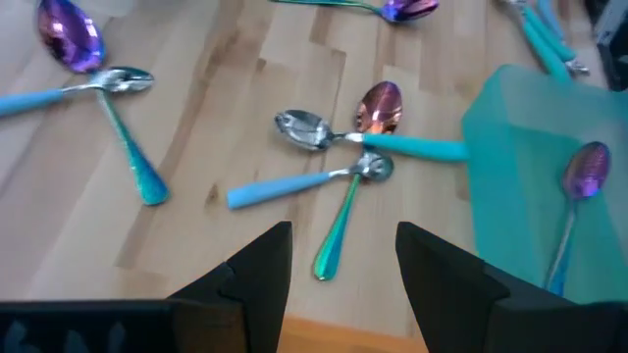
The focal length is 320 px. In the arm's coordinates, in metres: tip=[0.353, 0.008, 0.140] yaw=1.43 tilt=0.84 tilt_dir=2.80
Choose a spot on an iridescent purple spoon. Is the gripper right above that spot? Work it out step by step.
Iridescent purple spoon: pixel (587, 170)
Spot straight below the gripper: (288, 291)
Error right in the image ~ 0.295 m
Error up in the image ~ 0.120 m
Image right, in the arm's axes = (cos(yaw), sin(yaw)) = (cos(1.43), sin(1.43)) = (0.140, 0.990)
Image up, in the arm's axes = (-sin(yaw), cos(yaw)) = (-0.990, 0.140)
Move = error right * image right + error up * image up = 0.295 * (0.140, 0.990) + 0.120 * (-0.990, 0.140) = (-0.077, 0.309) m
Target = tip + move = (0.353, 0.008) + (-0.077, 0.309) = (0.276, 0.317) m
Distance to move = sqrt((-0.077)**2 + 0.309**2) = 0.318 m
Lined up (within 0.02 m)? 0.318 >= 0.02, so no
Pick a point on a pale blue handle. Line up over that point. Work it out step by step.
Pale blue handle: pixel (262, 191)
Spot straight below the gripper: (288, 291)
Error right in the image ~ -0.026 m
Error up in the image ~ 0.074 m
Image right, in the arm's axes = (cos(yaw), sin(yaw)) = (cos(1.43), sin(1.43)) = (0.140, 0.990)
Image up, in the arm's axes = (-sin(yaw), cos(yaw)) = (-0.990, 0.140)
Move = error right * image right + error up * image up = -0.026 * (0.140, 0.990) + 0.074 * (-0.990, 0.140) = (-0.077, -0.015) m
Target = tip + move = (0.353, 0.008) + (-0.077, -0.015) = (0.276, -0.007) m
Distance to move = sqrt((-0.077)**2 + (-0.015)**2) = 0.078 m
Already lined up (within 0.02 m)? 0.078 >= 0.02, so no
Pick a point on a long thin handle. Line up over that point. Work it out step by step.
Long thin handle: pixel (151, 186)
Spot straight below the gripper: (288, 291)
Error right in the image ~ -0.110 m
Error up in the image ~ 0.073 m
Image right, in the arm's axes = (cos(yaw), sin(yaw)) = (cos(1.43), sin(1.43)) = (0.140, 0.990)
Image up, in the arm's axes = (-sin(yaw), cos(yaw)) = (-0.990, 0.140)
Move = error right * image right + error up * image up = -0.110 * (0.140, 0.990) + 0.073 * (-0.990, 0.140) = (-0.088, -0.099) m
Target = tip + move = (0.353, 0.008) + (-0.088, -0.099) = (0.265, -0.091) m
Distance to move = sqrt((-0.088)**2 + (-0.099)**2) = 0.132 m
Already lined up (within 0.02 m)? 0.132 >= 0.02, so no
